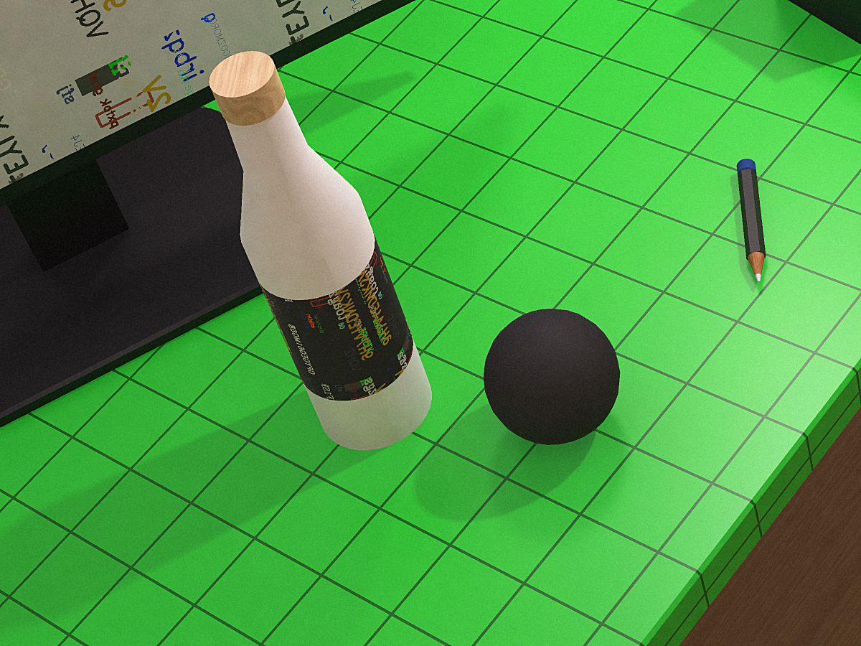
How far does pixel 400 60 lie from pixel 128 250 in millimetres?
206

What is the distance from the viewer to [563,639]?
0.98 meters

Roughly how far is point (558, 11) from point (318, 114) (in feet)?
0.52

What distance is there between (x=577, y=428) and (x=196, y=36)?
12.32 inches

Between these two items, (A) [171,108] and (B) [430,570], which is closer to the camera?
(B) [430,570]

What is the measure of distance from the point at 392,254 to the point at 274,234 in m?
0.20

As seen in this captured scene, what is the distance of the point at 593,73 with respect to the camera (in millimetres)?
1234

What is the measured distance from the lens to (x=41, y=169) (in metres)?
1.16

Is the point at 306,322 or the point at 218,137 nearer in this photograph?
the point at 306,322

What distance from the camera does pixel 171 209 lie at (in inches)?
48.34

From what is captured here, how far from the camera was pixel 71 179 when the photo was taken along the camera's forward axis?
3.895 ft

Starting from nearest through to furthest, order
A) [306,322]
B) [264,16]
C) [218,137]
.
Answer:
[306,322] → [264,16] → [218,137]

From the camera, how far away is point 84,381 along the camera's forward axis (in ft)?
3.81

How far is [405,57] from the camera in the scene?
1.28m

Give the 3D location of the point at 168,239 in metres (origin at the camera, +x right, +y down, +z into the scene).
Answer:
(-0.149, -0.048, 1.211)

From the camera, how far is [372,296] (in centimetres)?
101.7

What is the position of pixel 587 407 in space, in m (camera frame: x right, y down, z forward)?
(0.075, 0.040, 1.016)
